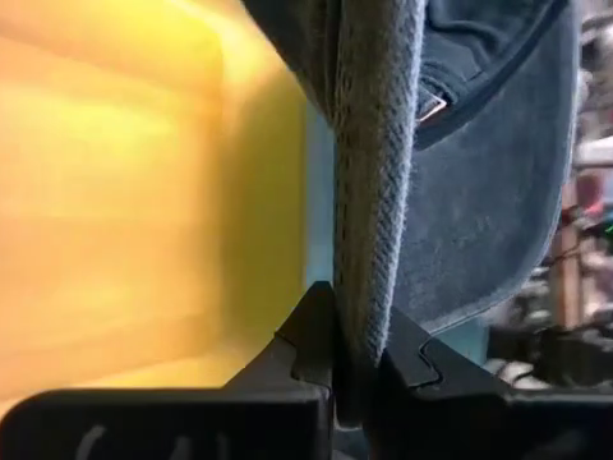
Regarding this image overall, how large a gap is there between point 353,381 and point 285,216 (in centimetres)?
24.2

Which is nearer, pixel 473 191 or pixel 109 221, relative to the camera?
pixel 473 191

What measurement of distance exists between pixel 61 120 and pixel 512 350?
0.64 m

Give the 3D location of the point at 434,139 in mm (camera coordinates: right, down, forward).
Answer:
(48, -33, 153)

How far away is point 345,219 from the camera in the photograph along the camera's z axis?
7.5 cm

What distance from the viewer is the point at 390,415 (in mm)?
67

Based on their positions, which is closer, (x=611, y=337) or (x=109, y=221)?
(x=109, y=221)

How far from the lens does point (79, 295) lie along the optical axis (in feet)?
0.72

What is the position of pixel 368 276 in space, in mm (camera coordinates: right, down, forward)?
(11, 8, 71)

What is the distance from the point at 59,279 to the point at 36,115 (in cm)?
8.3

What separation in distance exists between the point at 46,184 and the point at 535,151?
228 millimetres

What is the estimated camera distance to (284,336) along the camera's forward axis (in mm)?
74

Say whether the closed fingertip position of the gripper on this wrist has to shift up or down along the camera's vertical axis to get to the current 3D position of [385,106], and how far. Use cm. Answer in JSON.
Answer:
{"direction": "up", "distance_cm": 3.9}

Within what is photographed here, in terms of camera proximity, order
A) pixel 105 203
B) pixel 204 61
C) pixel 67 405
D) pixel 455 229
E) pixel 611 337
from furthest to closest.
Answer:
1. pixel 611 337
2. pixel 204 61
3. pixel 105 203
4. pixel 455 229
5. pixel 67 405

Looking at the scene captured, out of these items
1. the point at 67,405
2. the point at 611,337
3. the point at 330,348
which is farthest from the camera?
the point at 611,337

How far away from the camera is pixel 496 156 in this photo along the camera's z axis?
161mm

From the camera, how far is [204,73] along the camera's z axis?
0.28m

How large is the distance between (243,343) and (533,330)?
1.628 feet

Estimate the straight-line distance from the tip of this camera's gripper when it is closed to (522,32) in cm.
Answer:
12.5

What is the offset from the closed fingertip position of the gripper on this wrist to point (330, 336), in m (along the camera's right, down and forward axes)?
(-0.007, -0.001, -0.035)

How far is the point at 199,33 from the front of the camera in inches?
10.96

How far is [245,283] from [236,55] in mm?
166

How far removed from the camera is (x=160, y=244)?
0.26 metres

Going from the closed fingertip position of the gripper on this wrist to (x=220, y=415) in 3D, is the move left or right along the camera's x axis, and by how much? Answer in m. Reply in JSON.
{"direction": "left", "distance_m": 0.018}

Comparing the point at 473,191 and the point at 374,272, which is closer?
the point at 374,272

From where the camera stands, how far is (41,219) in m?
0.21

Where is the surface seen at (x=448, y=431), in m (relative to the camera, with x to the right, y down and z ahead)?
(0.016, 0.023, 0.047)
